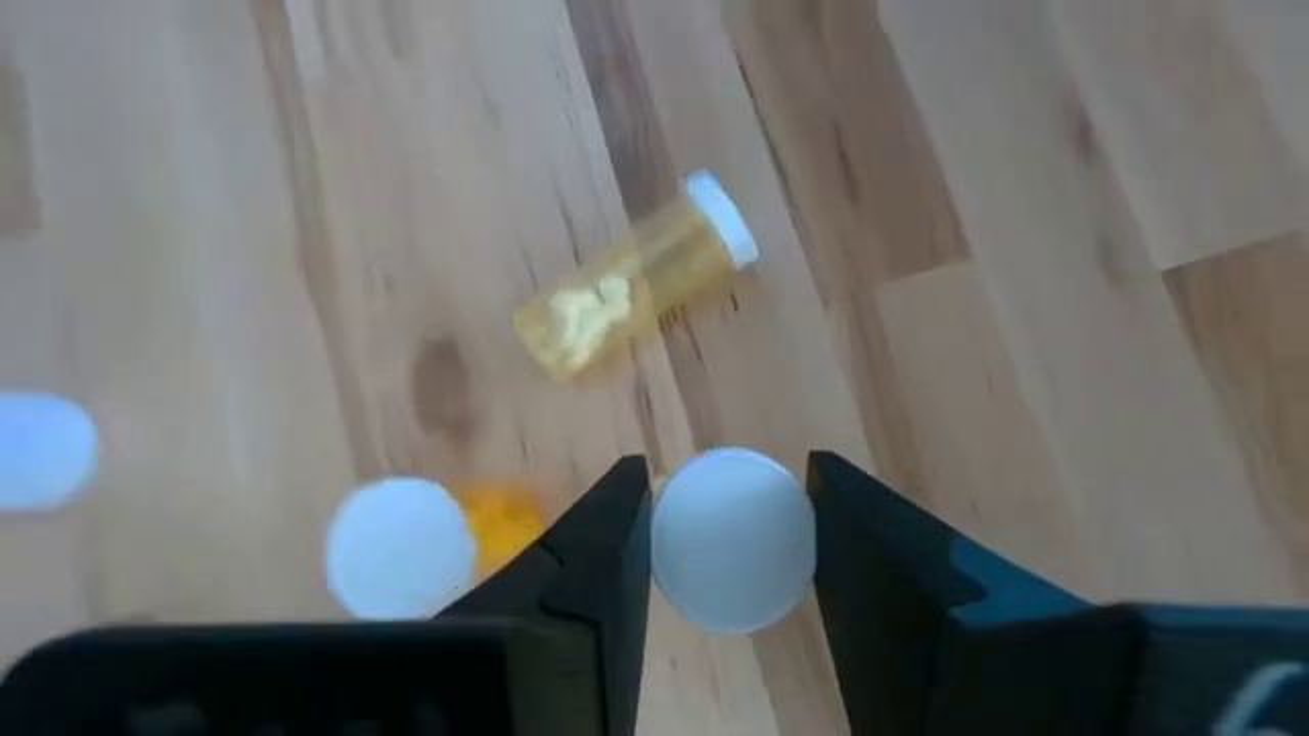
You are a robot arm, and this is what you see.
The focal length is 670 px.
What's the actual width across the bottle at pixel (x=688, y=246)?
0.9 inches

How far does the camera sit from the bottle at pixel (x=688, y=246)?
7.1 inches

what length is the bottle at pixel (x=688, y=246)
2.6 inches

